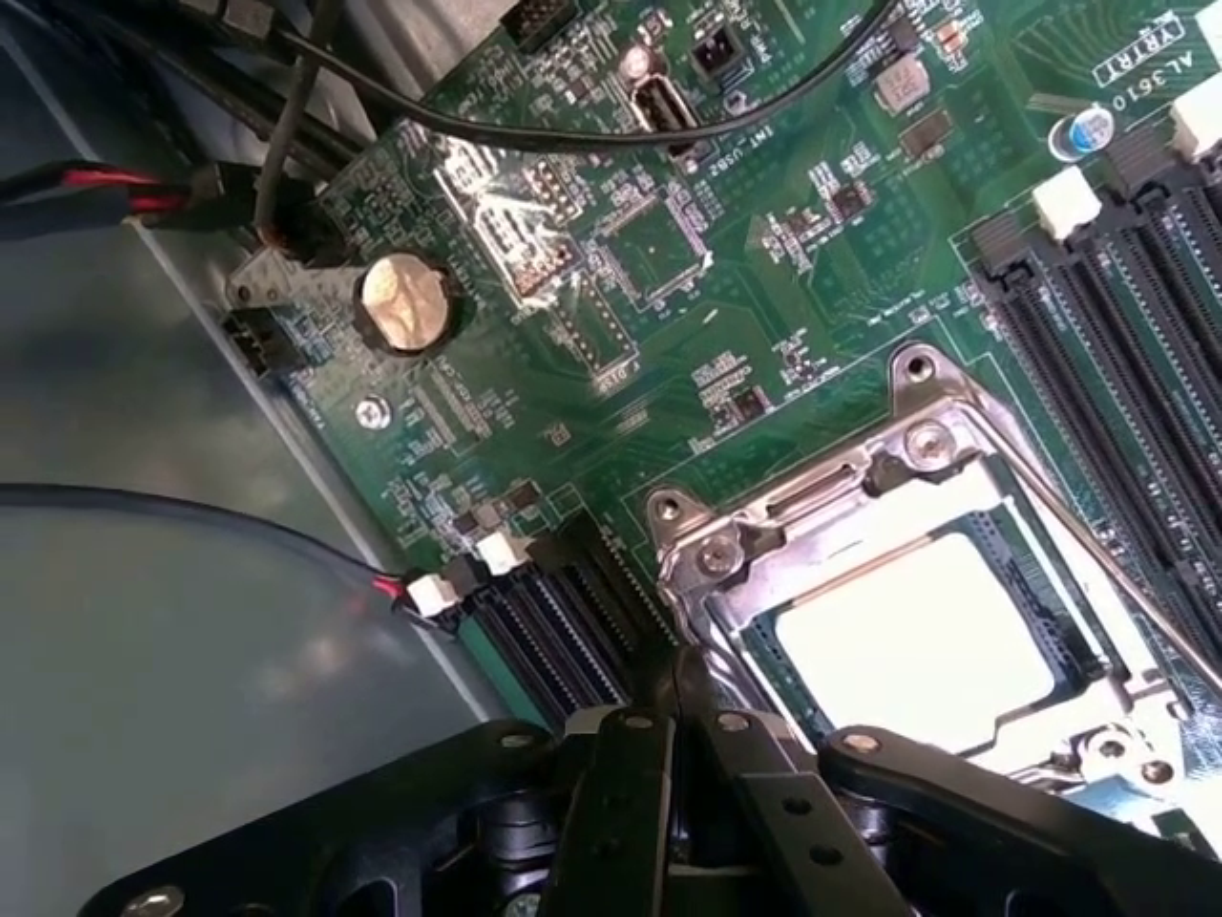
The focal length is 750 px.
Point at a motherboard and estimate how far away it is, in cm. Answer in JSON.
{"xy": [631, 346], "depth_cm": 15.3}
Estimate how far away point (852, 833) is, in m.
0.080
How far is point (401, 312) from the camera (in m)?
0.158
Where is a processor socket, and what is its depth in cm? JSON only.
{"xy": [917, 447], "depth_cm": 13.8}
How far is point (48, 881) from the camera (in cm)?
9.6
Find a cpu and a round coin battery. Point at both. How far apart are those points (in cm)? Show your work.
Cpu: at (917, 640), depth ≈ 14.7 cm
Round coin battery: at (405, 300), depth ≈ 15.7 cm
Offset in the image plane ≈ 12.4 cm
Depth offset = 15.7 - 14.7 = 1.0 cm
Straight-line distance = √(offset in the image plane² + depth offset²) = √(12.4² + 1.0²) = 12.4 cm
